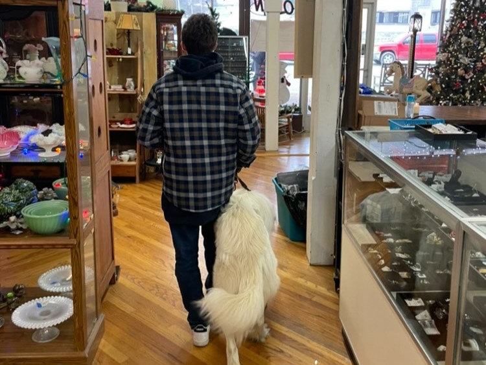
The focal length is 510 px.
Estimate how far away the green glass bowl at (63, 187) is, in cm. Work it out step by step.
Opposite edges: (53, 189), (91, 186)
Real size ≈ 18.1 cm
Size in the image = √((91 - 53)² + (189 - 186)²) = 38 px
Depth = focal length · real size / size in the image = 510 · 18.1 / 38 = 242.9 cm
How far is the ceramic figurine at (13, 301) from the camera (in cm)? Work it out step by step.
Opposite edges: (11, 291), (12, 311)
Real size ≈ 10.3 cm
Size in the image = √((12 - 11)² + (311 - 291)²) = 20 px
Depth = focal length · real size / size in the image = 510 · 10.3 / 20 = 262.6 cm
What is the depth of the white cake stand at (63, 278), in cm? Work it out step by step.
Opposite edges: (38, 278), (93, 278)
Real size ≈ 28.8 cm
Size in the image = 93 - 38 = 55 px
Depth = focal length · real size / size in the image = 510 · 28.8 / 55 = 267.1 cm
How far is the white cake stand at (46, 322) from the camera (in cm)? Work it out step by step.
Opposite edges: (11, 315), (72, 315)
Real size ≈ 30.2 cm
Size in the image = 72 - 11 = 61 px
Depth = focal length · real size / size in the image = 510 · 30.2 / 61 = 252.5 cm
